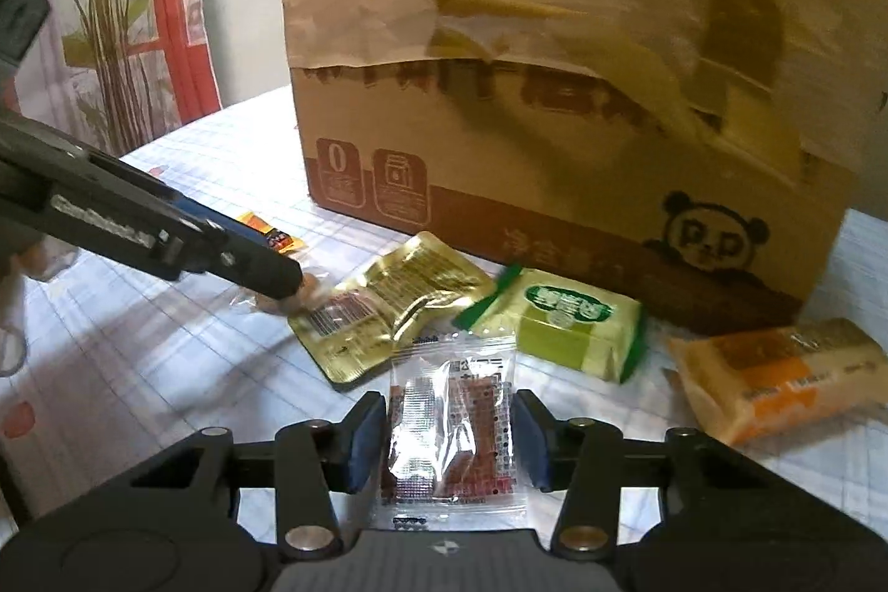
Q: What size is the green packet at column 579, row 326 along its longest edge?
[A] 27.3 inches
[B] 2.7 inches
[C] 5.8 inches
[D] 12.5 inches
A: [B] 2.7 inches
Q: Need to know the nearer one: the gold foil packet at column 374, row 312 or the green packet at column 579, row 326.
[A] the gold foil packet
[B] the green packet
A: [B] the green packet
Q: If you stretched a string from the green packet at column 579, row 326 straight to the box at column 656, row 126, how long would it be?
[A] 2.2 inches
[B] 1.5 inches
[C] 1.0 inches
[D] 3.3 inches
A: [D] 3.3 inches
